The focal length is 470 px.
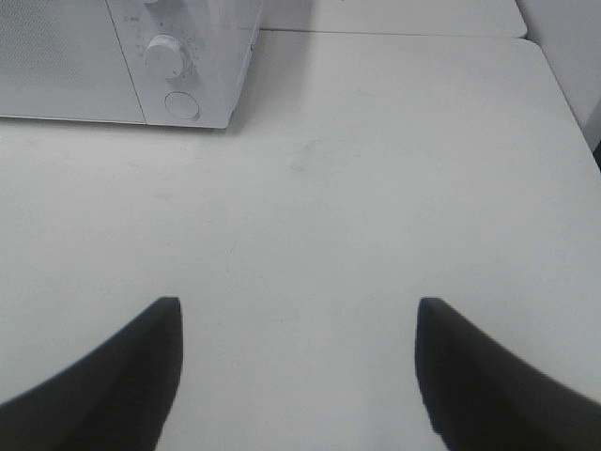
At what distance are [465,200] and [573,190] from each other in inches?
4.50

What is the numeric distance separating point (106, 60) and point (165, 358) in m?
0.442

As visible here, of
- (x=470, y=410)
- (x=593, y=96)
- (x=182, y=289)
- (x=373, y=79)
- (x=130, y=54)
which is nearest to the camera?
(x=470, y=410)

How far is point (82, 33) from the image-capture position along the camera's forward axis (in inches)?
17.79

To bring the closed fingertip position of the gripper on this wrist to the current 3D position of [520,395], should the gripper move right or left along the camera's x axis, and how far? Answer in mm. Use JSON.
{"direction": "right", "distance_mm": 35}

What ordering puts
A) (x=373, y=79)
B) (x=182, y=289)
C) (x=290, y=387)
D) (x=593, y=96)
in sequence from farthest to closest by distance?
1. (x=373, y=79)
2. (x=593, y=96)
3. (x=182, y=289)
4. (x=290, y=387)

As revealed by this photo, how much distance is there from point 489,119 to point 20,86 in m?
0.527

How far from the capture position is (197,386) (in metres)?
0.354

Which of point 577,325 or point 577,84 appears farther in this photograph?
point 577,84

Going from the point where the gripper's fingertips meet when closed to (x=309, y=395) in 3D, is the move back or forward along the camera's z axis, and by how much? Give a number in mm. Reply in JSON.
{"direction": "forward", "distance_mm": 228}

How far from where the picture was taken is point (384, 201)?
1.555 feet

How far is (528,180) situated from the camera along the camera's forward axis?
493 mm

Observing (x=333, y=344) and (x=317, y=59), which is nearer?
(x=333, y=344)

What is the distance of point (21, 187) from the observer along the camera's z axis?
1.599 ft

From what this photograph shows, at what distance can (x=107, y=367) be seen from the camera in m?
0.082

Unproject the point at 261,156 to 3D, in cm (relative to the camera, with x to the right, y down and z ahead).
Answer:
(-4.3, -5.7, 51.9)

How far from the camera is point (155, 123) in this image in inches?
20.80

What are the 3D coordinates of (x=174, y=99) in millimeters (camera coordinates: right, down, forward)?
(-134, -115, 499)

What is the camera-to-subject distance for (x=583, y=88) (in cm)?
55.6

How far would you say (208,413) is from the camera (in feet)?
1.121

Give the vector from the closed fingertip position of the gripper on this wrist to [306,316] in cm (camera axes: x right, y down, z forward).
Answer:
(0.5, 5.9, 27.0)

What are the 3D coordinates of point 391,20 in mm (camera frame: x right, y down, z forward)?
(137, -283, 714)

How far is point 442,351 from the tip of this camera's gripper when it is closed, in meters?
0.035

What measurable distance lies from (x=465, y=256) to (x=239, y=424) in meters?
0.242

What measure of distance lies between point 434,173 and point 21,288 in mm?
409

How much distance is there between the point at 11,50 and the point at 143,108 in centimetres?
13.3

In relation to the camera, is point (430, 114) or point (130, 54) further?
point (430, 114)
